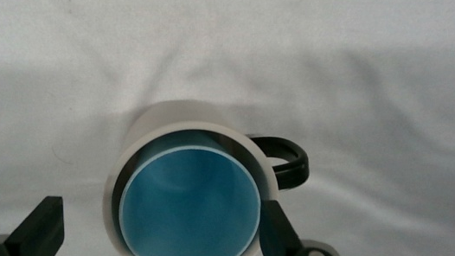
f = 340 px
What's the approach distance from the fingertips to the white mug at [186, 117]?
Answer: 64 mm
Is the white mug at [186, 117] rightward of where the gripper currently is? Reply YES or NO.
Answer: YES
